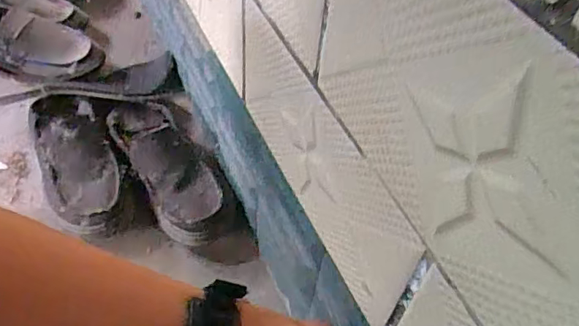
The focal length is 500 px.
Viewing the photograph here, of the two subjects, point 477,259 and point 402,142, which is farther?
point 402,142

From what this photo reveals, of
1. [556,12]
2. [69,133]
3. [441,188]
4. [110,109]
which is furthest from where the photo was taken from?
[110,109]

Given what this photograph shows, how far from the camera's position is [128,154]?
666 millimetres

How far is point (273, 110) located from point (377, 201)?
16.7 centimetres

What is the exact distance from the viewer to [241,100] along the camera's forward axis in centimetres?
52.6

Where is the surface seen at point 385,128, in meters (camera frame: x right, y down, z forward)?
(0.051, -0.018, 0.266)

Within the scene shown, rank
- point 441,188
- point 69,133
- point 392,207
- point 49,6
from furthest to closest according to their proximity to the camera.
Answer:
point 49,6
point 69,133
point 392,207
point 441,188

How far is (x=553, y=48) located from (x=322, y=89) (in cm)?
17.8

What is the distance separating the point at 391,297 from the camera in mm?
331

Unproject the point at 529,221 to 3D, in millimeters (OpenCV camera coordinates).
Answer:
(89, 22, 187)

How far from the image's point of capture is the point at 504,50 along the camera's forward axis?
17.9 cm

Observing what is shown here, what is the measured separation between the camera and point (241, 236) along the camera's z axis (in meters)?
0.650

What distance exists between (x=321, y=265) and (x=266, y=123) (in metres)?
0.137

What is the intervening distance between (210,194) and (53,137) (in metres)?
0.214

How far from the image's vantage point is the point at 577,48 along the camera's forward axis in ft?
0.504

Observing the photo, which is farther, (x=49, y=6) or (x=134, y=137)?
(x=49, y=6)

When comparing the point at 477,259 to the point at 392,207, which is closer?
the point at 477,259

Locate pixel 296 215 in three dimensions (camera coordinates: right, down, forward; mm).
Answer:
(6, 48, 454)

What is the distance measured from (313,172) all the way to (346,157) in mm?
63

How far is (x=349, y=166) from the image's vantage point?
0.327 metres

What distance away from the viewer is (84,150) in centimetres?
64.4

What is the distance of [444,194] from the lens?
0.232 meters

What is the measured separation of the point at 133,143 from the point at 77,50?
0.242 m
